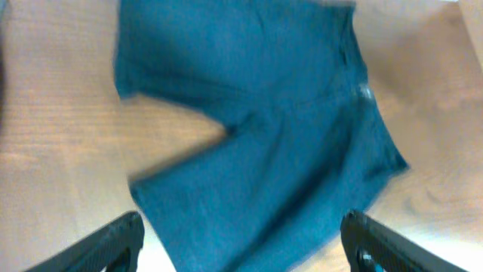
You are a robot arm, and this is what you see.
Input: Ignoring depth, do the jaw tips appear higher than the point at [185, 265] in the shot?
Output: Yes.
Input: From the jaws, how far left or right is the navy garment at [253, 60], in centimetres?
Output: The left/right displacement of the navy garment at [253, 60] relative to the tool tip is 1.8 centimetres to the right.
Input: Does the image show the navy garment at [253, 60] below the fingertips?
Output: No.
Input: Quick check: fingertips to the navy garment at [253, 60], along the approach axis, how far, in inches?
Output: In the gripper's forward direction, the gap from the tips to the navy garment at [253, 60] measures 15.6 inches.
